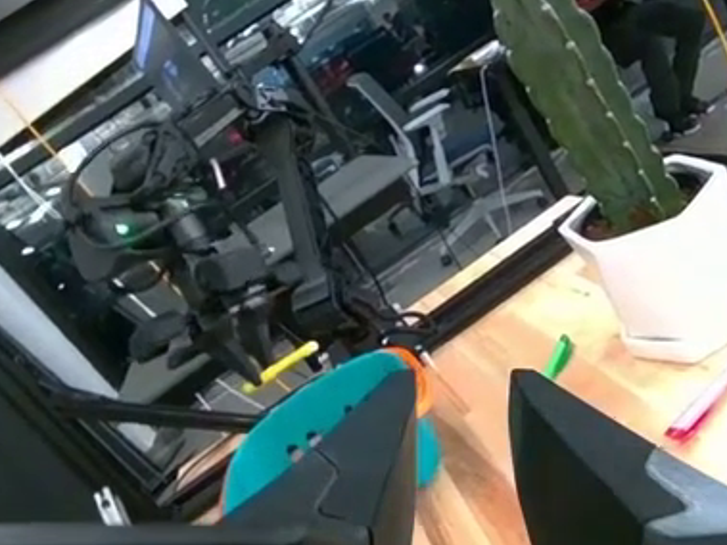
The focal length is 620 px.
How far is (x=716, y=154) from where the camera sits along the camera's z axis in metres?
2.718

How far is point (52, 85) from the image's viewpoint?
11.408 ft

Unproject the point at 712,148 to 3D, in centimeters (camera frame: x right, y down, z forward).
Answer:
(162.5, -57.7, 278.1)

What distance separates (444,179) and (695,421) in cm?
291.4

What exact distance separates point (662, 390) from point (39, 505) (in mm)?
3177

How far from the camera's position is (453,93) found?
334.6 centimetres

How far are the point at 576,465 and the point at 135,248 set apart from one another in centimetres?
55.3

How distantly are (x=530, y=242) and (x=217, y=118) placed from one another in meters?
0.470

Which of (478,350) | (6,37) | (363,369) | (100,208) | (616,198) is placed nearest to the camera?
(616,198)

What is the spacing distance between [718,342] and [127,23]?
3677 mm

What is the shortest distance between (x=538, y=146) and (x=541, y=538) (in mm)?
2979

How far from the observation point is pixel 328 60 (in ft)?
12.089

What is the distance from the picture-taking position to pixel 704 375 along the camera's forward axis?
503 millimetres

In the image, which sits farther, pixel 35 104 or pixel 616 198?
pixel 35 104

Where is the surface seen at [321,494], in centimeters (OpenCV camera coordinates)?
(-0.4, 2.2, 6.3)

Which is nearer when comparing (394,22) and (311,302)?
(311,302)

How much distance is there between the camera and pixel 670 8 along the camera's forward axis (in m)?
2.797

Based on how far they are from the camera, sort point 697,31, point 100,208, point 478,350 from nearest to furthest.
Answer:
point 100,208, point 478,350, point 697,31

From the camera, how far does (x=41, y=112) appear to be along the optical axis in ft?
11.411

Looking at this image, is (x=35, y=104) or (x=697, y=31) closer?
(x=697, y=31)

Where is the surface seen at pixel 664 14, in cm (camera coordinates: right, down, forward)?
(140.4, -120.3, 281.0)

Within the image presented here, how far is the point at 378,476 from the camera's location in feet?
0.218

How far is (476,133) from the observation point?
10.968 feet
